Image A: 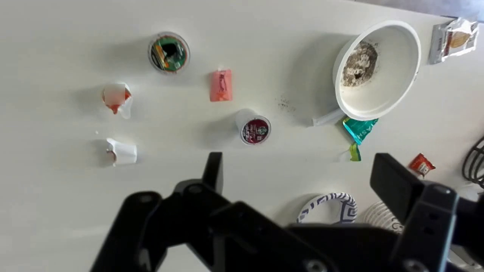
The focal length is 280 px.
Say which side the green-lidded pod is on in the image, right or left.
Left.
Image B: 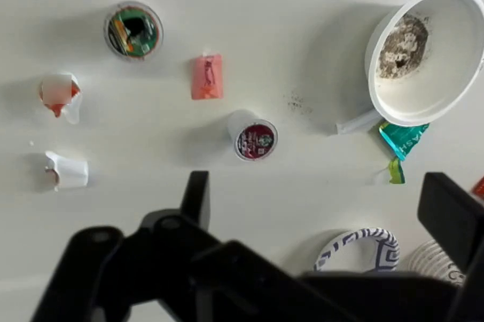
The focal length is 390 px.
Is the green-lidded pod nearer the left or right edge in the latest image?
Left.
